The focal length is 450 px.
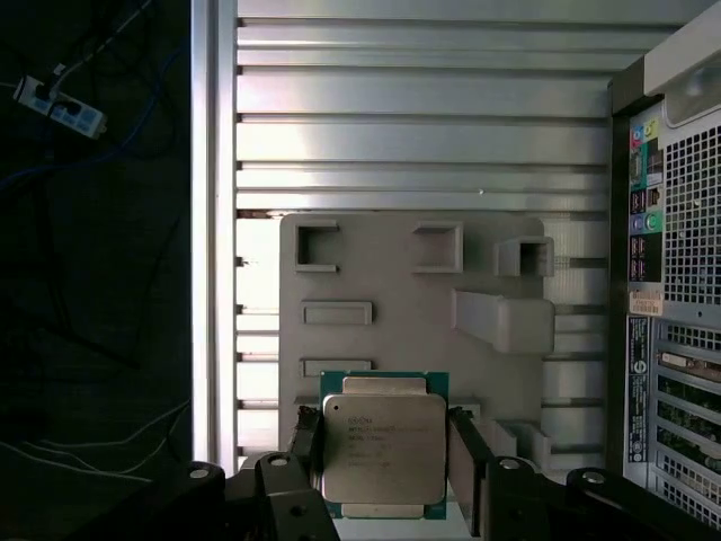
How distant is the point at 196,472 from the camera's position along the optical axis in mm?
100

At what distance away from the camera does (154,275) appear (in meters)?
1.18

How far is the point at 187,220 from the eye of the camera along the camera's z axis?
1180 mm

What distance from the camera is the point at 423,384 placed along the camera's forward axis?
0.518 feet

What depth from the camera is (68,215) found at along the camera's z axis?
3.840ft

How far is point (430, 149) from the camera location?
36.8cm

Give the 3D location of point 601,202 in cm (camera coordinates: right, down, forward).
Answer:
(20.3, -6.4, 37.1)

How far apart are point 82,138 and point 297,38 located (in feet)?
3.51

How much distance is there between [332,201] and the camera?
36.8cm

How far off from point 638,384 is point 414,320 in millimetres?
187

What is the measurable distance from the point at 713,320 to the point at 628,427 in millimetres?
127

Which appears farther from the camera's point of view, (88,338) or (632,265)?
(88,338)

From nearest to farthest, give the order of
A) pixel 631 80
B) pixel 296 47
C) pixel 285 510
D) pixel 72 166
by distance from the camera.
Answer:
pixel 285 510 < pixel 631 80 < pixel 296 47 < pixel 72 166

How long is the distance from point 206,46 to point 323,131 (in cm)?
11.8

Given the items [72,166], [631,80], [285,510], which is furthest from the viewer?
[72,166]

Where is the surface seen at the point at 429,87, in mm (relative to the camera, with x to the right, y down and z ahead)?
(59, -158, 367)

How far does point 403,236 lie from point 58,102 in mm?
1227

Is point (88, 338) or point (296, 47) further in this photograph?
point (88, 338)

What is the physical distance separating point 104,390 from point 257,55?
113.0 cm

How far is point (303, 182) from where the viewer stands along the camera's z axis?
0.37m

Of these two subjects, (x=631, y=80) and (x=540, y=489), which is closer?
(x=540, y=489)

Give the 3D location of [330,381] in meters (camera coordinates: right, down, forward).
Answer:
(-0.009, 0.035, 0.154)

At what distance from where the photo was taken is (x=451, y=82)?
367 millimetres
